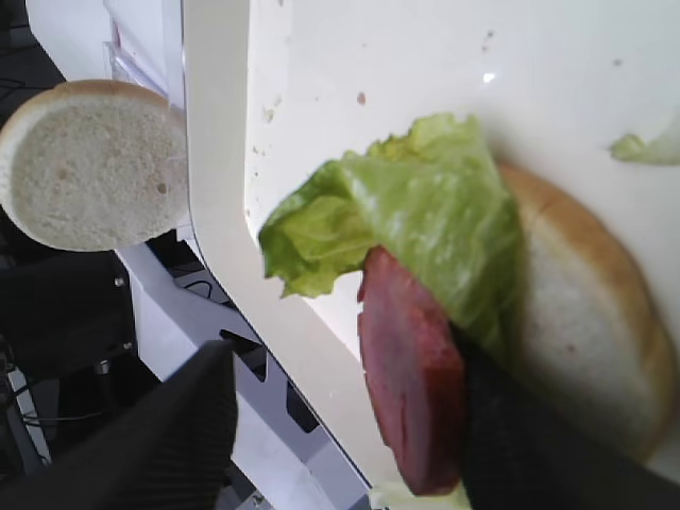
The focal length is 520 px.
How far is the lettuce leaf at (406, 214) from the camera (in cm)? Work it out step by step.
True size: about 4.9 cm
Opposite edges: (302, 185), (520, 246)
Apparent size = sqrt((520 - 302)^2 + (246 - 185)^2) = 226 px
Depth = focal length * true size / apparent size = 520 * 4.9 / 226 = 11.3 cm
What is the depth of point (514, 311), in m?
0.115
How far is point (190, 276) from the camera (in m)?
0.411
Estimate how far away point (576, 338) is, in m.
0.106
